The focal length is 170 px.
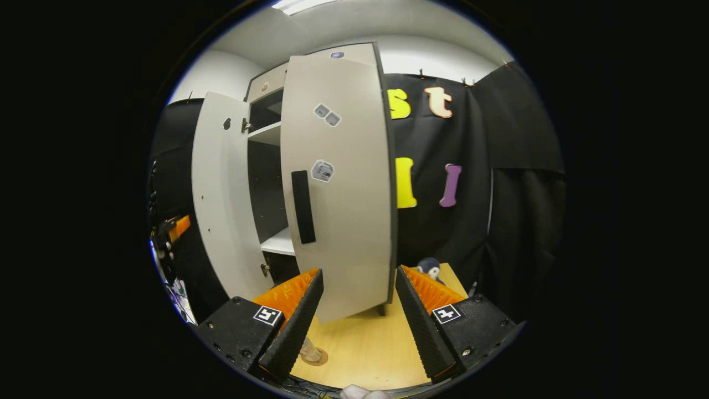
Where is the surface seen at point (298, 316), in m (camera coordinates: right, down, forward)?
(-0.033, 0.070, 0.076)

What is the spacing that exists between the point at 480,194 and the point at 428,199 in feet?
1.275

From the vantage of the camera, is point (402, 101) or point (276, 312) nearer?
point (276, 312)

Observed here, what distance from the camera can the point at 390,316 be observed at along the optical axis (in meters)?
0.520

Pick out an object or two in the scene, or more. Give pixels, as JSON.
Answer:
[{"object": "coaster", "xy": [316, 359]}, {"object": "table", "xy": [366, 349]}]

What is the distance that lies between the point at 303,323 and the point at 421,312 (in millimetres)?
74

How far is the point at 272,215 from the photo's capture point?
2.134ft

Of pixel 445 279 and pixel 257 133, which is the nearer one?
pixel 257 133

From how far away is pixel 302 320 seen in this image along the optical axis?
79 millimetres

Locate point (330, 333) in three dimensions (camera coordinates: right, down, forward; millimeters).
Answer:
(-90, 500, 443)

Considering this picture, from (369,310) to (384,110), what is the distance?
0.789 metres

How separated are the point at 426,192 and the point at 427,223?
21.1 cm

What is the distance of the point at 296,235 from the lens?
11.69 inches

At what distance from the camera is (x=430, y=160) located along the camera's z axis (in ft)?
2.714

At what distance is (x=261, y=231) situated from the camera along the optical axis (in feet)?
1.871

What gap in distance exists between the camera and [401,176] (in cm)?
86.4

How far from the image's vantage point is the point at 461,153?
0.783 meters

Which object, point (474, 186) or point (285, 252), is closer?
point (285, 252)
